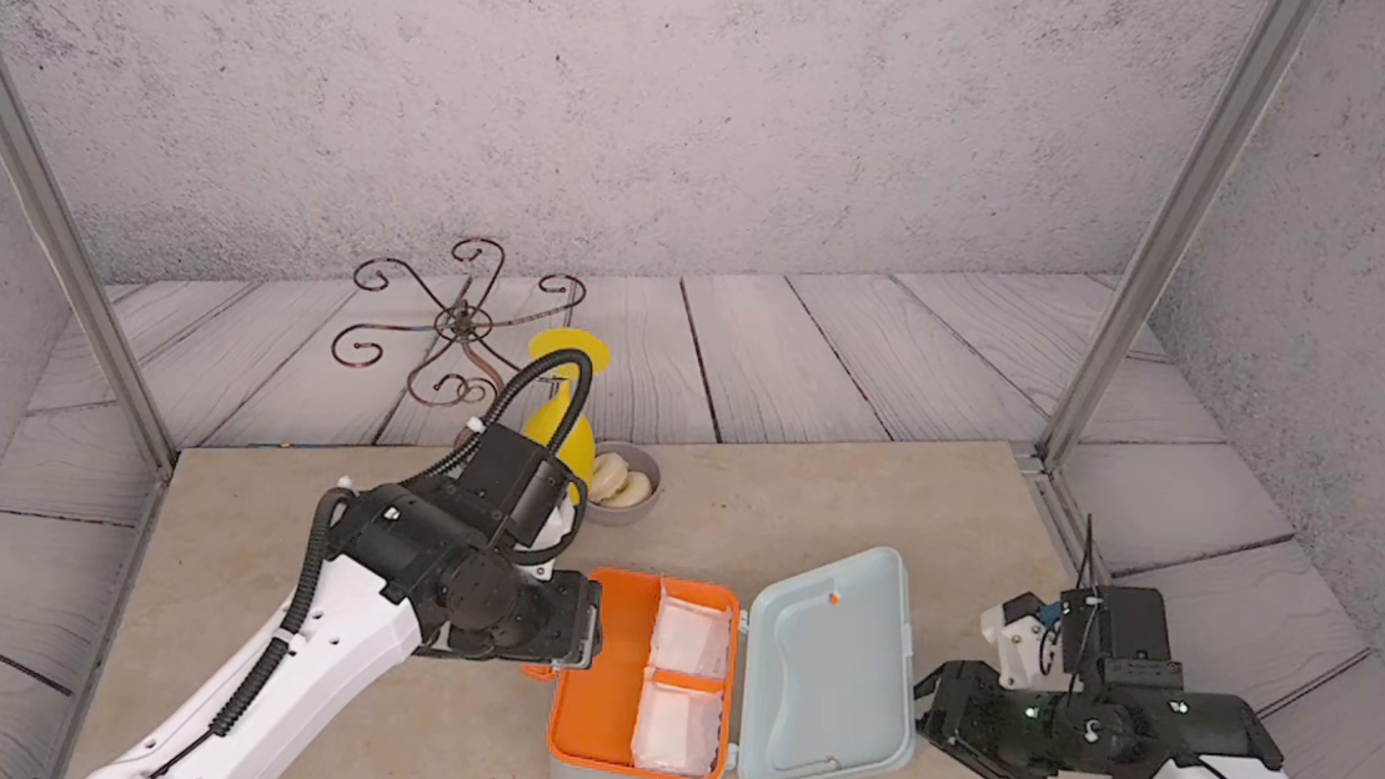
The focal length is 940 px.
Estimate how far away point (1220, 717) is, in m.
0.554
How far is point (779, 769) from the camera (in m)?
0.808
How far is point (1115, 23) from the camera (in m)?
0.872
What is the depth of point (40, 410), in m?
0.997
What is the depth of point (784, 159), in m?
0.975
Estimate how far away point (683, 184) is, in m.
0.994
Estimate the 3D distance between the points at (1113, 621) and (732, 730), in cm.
32.6
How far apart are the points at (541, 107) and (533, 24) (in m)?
0.079
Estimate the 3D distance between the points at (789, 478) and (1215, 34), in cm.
60.7
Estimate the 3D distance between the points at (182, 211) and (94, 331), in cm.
18.9
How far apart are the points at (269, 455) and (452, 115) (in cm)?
51.4
